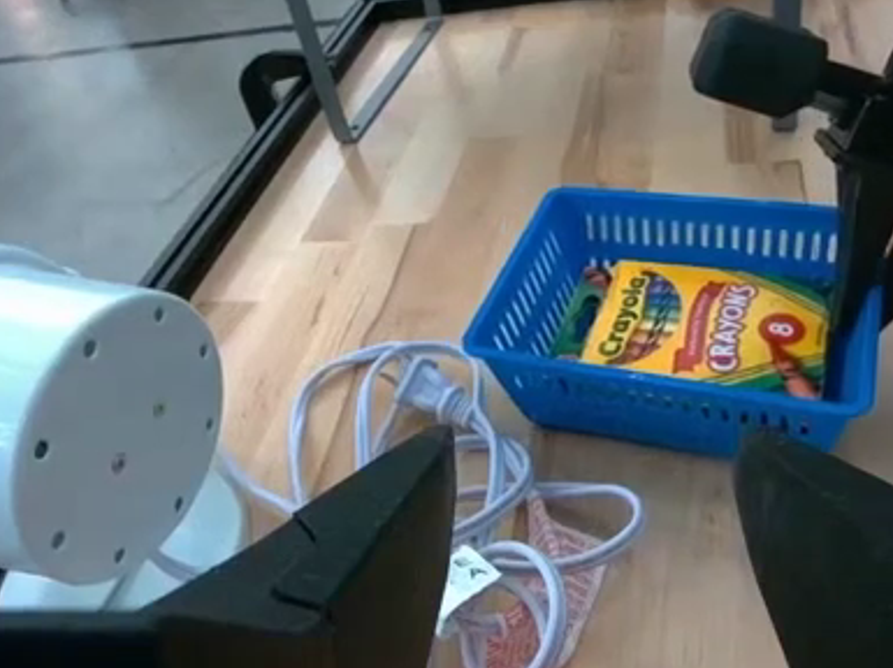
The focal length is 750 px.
the blue basket located at (x=599, y=228) forward separation from fingertips along the gripper's pointing direction: 26.6 centimetres.
